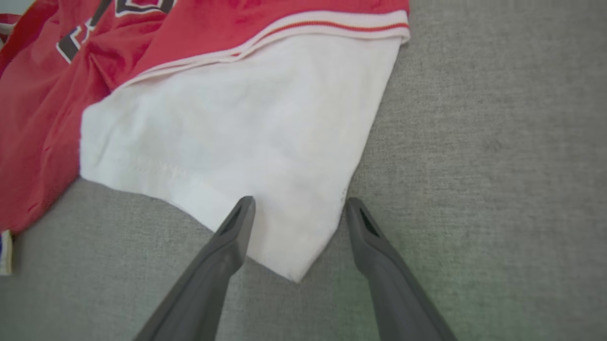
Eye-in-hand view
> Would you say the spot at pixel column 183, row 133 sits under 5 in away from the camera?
yes
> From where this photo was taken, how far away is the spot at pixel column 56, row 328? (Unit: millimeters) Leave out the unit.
133
